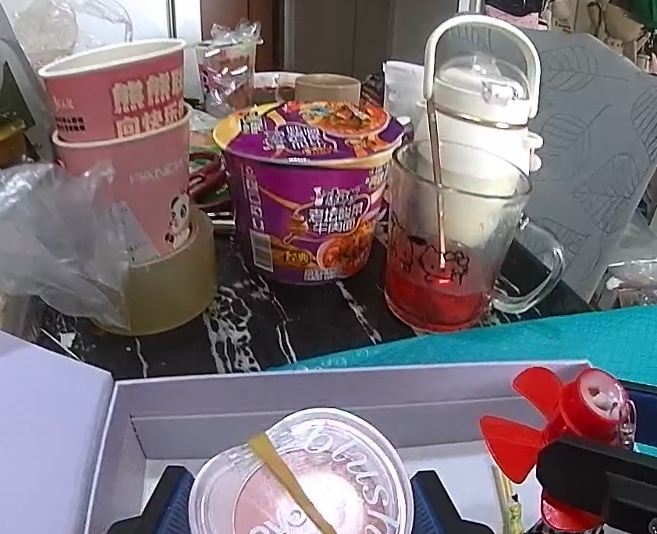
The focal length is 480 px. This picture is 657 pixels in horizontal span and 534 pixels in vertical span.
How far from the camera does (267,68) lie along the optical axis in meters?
3.607

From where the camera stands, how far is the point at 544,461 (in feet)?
0.347

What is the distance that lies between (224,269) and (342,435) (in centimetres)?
26.6

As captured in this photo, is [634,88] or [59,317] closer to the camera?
[59,317]

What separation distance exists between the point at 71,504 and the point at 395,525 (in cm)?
10.5

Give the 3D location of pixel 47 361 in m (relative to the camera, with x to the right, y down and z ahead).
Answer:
(-0.110, 0.033, 0.162)

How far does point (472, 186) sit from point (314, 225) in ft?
0.359

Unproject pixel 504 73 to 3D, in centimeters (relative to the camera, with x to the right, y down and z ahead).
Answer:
(14.3, -16.2, 35.2)

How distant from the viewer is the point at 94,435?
6.00 inches

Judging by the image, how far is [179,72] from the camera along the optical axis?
0.246 m

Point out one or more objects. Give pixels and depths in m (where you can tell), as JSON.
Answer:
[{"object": "open white box", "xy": [346, 391], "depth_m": 0.197}, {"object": "dark marbled table", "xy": [299, 325], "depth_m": 0.318}, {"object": "round clear blush compact", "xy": [300, 532]}, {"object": "glass mug", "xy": [455, 247]}, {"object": "purple instant noodle bowl", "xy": [310, 192], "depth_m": 0.301}]

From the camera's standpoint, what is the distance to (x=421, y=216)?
0.881 ft

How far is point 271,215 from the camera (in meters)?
0.318

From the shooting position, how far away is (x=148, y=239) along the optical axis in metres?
0.277

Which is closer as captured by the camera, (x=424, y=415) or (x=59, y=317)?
(x=424, y=415)

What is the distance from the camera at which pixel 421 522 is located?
0.315 ft

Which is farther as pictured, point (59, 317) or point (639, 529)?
point (59, 317)

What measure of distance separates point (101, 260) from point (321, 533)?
0.603ft
